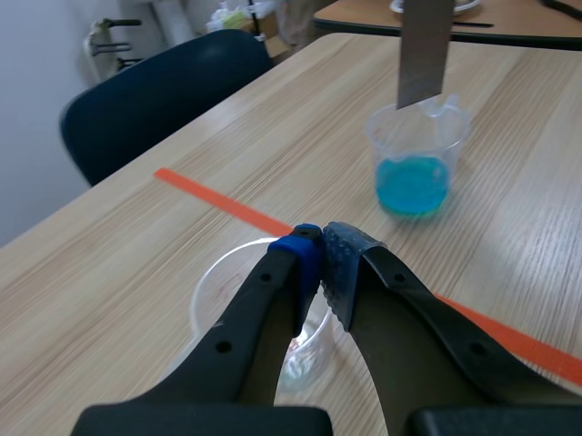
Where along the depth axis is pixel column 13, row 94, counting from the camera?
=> That's 1.621 metres.
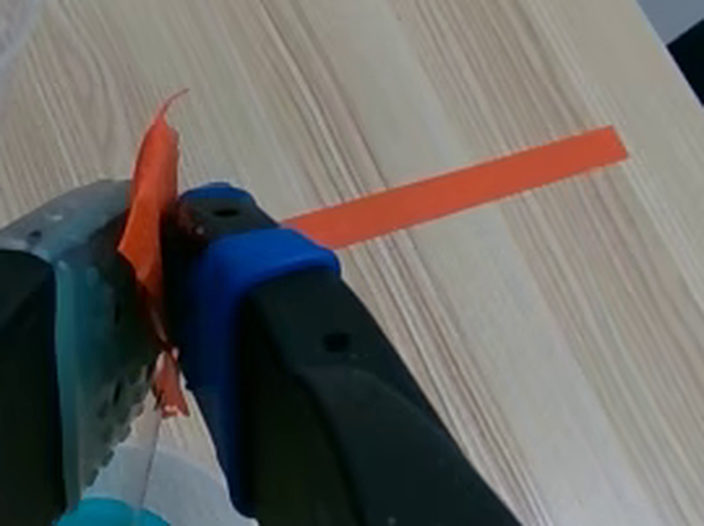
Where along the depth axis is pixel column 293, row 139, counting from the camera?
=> That's 0.476 metres.
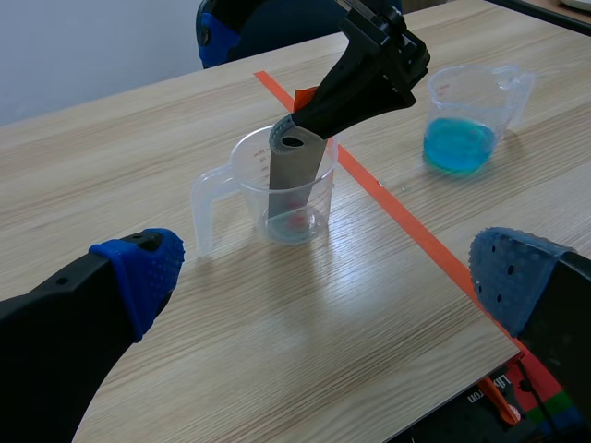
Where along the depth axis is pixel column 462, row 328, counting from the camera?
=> That's 0.291 metres.
